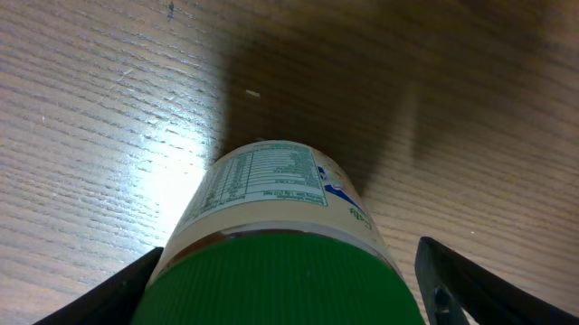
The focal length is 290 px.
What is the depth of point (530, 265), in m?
0.144
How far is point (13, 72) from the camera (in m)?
0.104
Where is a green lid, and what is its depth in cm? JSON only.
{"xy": [288, 278], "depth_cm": 5.3}
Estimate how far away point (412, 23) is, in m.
0.102
